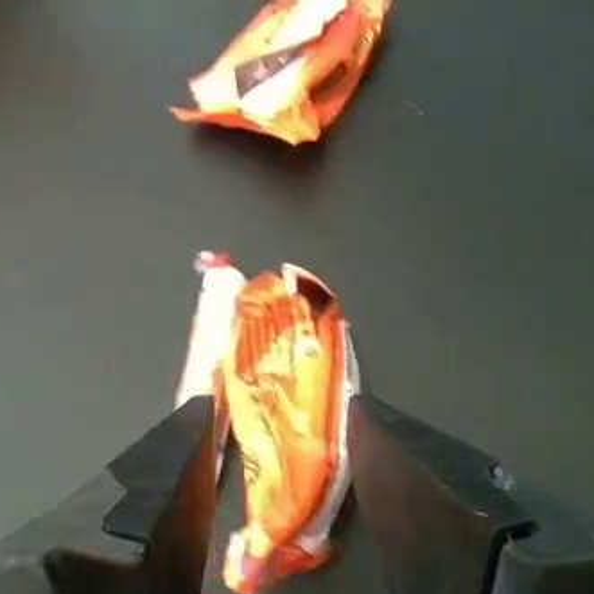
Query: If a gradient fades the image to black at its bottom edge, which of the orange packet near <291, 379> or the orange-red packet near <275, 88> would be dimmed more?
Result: the orange packet
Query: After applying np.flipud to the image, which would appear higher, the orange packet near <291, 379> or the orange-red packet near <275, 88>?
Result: the orange packet
